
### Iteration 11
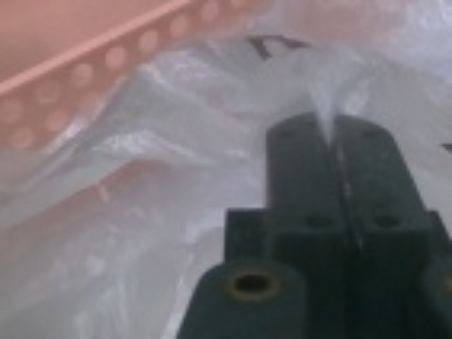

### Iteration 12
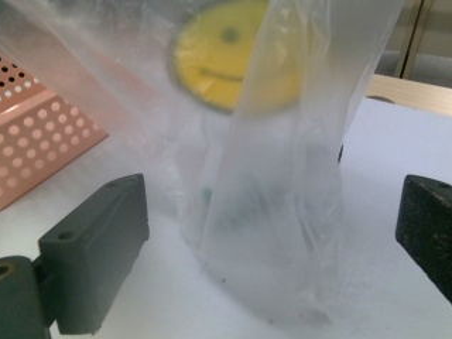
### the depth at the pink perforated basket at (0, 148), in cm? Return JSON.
{"result_cm": 30}

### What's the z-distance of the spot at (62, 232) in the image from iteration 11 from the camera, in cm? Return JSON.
{"result_cm": 24}

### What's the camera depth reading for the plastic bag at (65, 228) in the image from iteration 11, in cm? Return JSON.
{"result_cm": 24}

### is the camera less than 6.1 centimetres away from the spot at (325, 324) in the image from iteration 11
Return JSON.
{"result": false}

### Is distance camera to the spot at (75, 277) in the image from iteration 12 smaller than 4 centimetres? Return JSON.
{"result": false}

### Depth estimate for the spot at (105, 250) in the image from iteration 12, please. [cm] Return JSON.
{"result_cm": 7}

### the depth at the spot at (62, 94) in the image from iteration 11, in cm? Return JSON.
{"result_cm": 27}

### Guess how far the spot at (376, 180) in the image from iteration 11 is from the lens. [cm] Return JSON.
{"result_cm": 9}

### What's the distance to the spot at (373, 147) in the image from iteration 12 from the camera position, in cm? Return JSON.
{"result_cm": 31}

